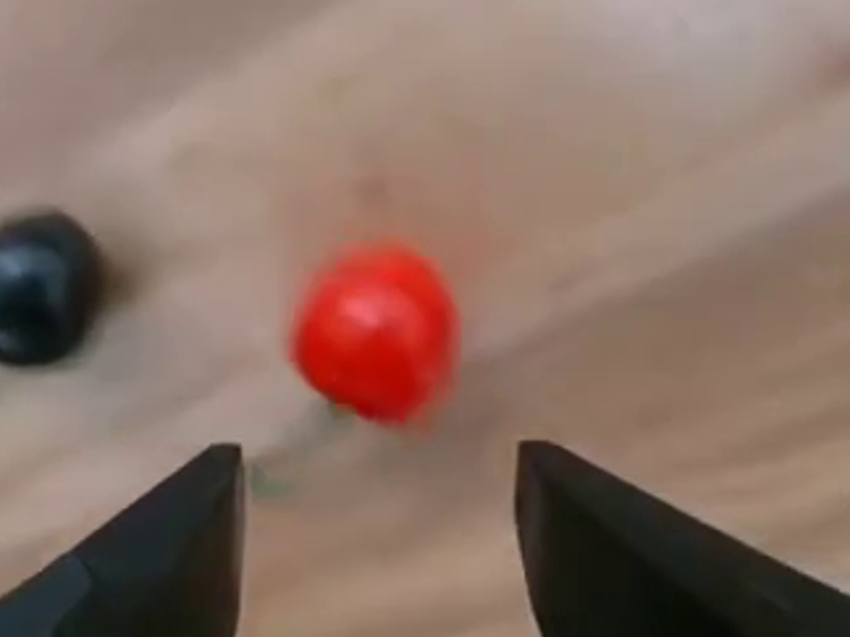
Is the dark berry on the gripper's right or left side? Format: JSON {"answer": "left"}
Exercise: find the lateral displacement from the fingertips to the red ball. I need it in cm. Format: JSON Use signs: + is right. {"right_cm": -0.1}
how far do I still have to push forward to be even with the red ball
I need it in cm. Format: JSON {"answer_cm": 1.7}
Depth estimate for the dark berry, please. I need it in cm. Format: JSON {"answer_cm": 12.6}
